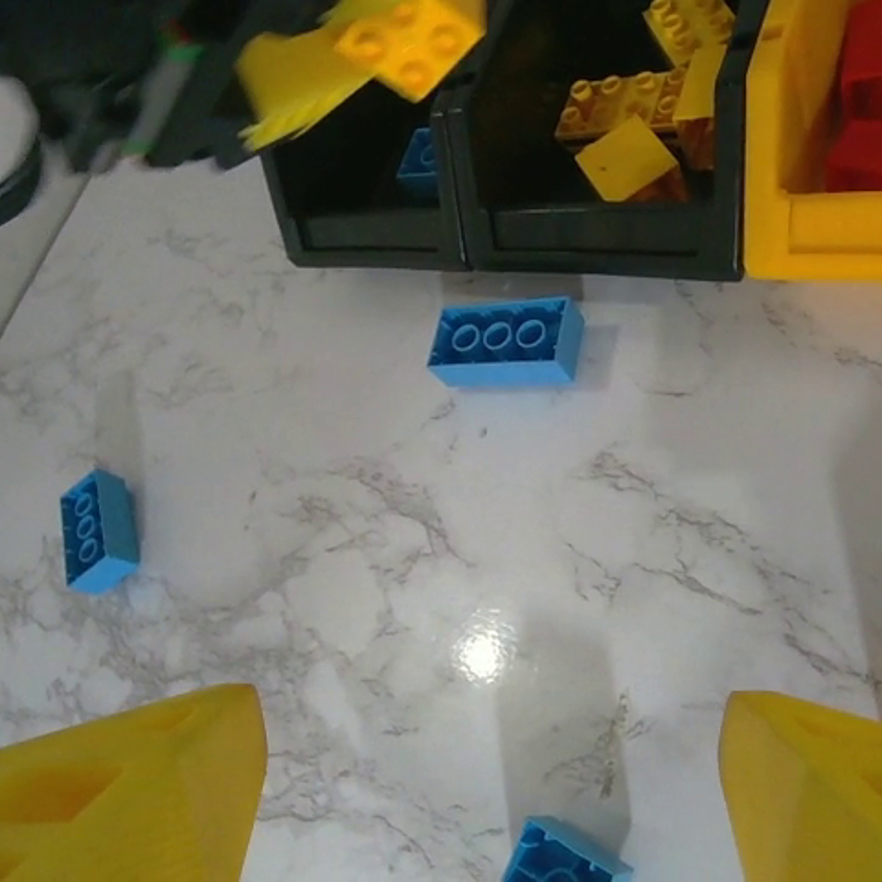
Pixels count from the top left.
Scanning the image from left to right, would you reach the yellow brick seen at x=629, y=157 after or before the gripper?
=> after
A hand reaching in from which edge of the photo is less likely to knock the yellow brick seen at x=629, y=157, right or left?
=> left
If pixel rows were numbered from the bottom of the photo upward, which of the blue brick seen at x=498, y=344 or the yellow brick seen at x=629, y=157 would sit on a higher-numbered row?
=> the yellow brick
